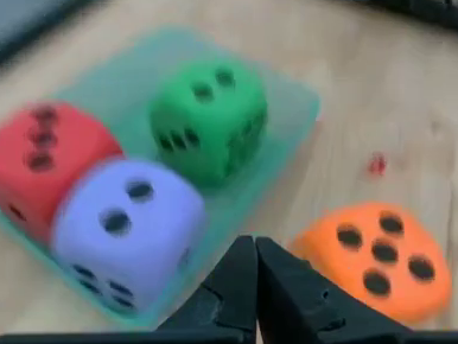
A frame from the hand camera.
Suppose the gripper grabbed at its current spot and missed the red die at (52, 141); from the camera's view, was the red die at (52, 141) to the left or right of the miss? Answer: Left.
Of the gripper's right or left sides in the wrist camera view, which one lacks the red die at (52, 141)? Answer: Right.
